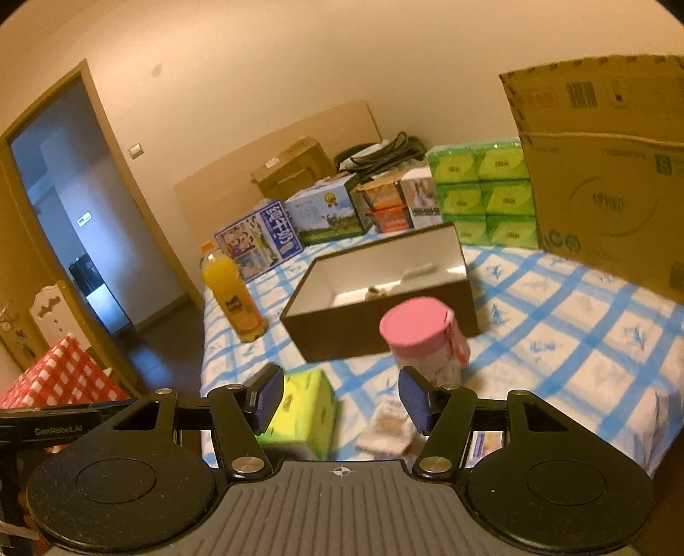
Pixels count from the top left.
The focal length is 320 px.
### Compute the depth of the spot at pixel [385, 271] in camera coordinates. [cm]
around 75.3 centimetres

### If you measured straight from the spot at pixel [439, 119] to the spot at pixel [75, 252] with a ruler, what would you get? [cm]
around 343.1 centimetres

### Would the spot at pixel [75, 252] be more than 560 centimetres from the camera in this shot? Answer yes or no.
no

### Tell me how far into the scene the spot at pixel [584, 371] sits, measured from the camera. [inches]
around 13.7 inches

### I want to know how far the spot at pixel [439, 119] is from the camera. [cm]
around 140.7 centimetres

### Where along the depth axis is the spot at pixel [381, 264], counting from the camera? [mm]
around 745 millimetres

